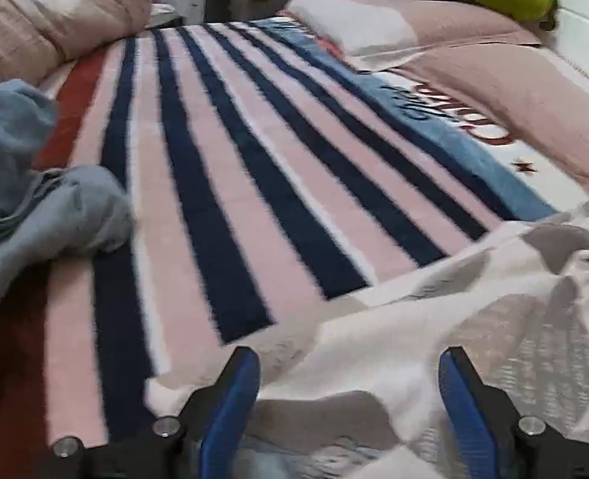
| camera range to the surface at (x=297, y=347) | 156 millimeters |
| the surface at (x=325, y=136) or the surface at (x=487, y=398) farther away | The surface at (x=325, y=136) |
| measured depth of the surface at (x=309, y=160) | 352 millimeters |
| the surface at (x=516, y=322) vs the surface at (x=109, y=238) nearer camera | The surface at (x=516, y=322) |
